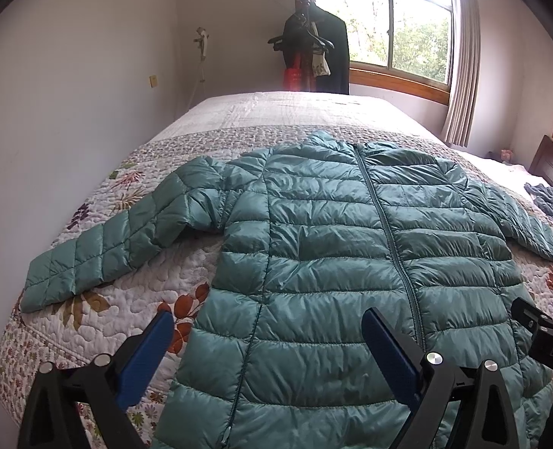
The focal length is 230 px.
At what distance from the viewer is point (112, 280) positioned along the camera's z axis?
0.238 meters

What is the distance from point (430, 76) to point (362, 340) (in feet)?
8.265

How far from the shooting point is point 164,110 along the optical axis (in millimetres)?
1467

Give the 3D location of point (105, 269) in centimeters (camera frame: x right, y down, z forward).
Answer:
(-22.0, 5.4, 23.9)

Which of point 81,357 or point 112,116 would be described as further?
point 112,116

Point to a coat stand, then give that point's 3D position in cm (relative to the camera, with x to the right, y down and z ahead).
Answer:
(311,79), at (27.4, -110.7, 151.5)

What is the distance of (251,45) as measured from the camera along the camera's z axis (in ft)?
4.808

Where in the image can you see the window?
[412,26]

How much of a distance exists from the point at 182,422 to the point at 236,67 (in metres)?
2.068

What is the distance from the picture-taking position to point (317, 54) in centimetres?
131.2

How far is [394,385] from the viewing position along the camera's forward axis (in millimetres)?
66

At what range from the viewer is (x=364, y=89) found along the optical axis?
1.680 meters

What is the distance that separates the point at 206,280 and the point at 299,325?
0.115m

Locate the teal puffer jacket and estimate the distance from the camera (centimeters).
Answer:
(344, 258), 23.3 centimeters

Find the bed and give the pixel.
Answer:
[58, 349]

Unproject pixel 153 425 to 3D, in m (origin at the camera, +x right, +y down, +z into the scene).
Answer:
(-0.102, 0.167, 0.119)

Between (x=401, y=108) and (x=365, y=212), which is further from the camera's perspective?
(x=401, y=108)

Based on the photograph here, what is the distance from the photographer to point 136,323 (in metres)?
0.198

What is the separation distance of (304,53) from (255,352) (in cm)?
183.4

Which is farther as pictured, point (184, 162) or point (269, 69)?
point (269, 69)

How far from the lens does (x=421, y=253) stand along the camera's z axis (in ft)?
0.768
